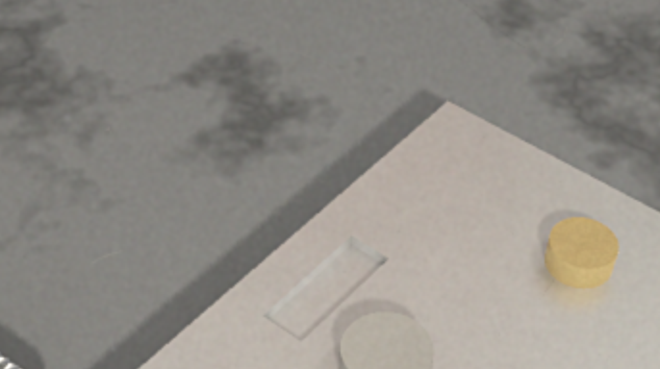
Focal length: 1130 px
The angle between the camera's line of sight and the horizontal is 45°.
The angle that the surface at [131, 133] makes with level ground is 0°.
